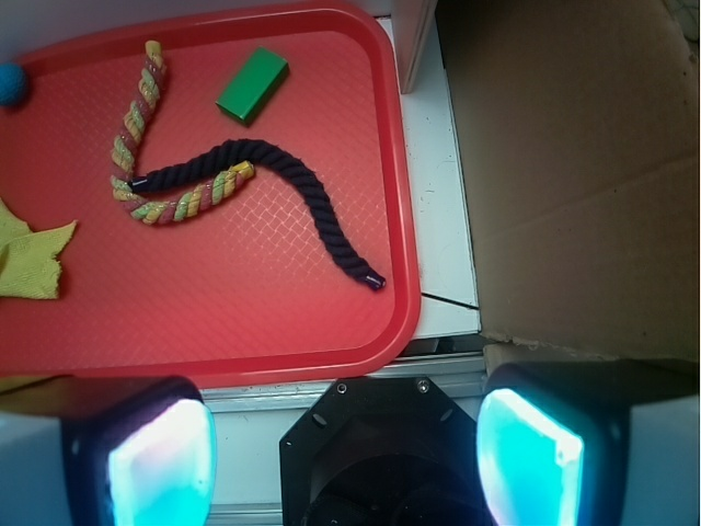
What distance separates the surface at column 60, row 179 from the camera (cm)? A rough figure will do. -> Around 30 cm.
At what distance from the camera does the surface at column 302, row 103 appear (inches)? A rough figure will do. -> 12 in or so.
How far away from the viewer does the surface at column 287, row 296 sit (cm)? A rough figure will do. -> Roughly 30 cm from the viewpoint.
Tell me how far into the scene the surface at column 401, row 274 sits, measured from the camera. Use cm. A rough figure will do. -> That's 29 cm.
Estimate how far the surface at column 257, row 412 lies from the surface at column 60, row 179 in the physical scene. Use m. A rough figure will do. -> Around 0.27 m, point to point.
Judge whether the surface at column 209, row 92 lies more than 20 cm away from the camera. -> Yes
